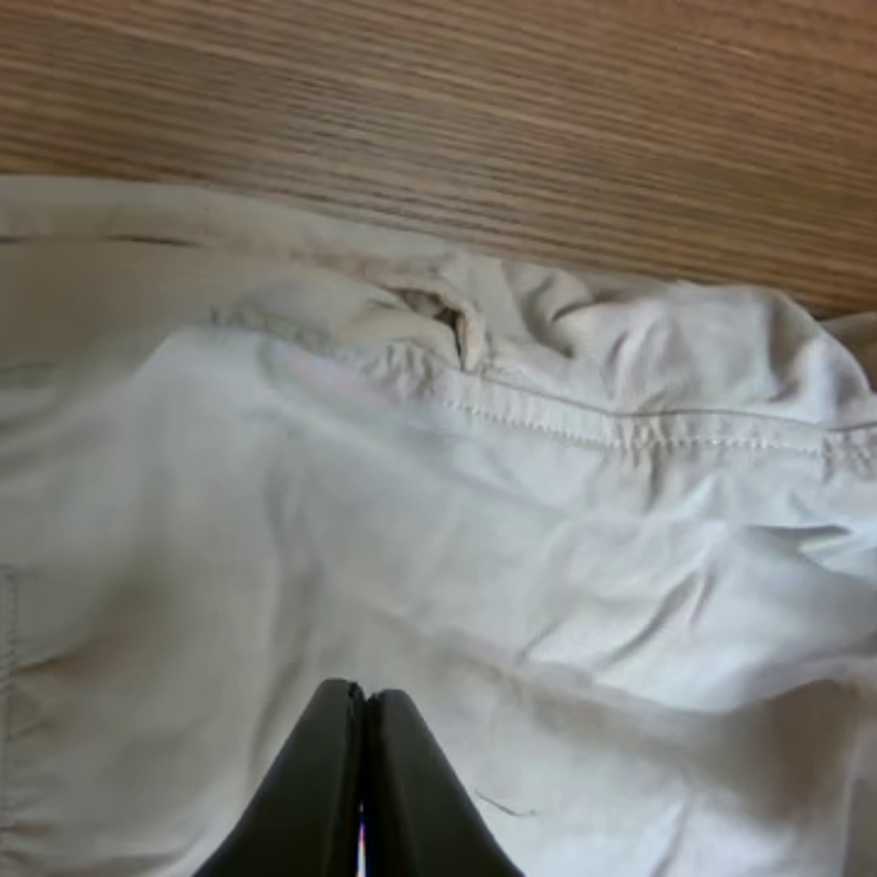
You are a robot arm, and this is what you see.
Relative to the gripper, the white garment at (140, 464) is on the left.
The approach-axis offset between the TCP and the white garment is 8.9 centimeters.
